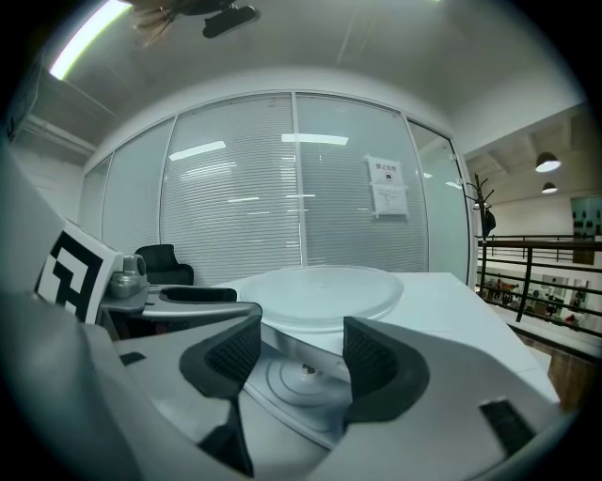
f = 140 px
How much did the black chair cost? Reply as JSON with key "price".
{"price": "can't tell from the photo"}
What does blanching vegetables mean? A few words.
Briefly boiling, then chilling them
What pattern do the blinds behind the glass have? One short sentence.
They have thin horizontal stripes formed by the slats.
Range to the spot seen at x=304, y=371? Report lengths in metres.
0.266 m
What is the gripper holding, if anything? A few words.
Nothing clearly visible
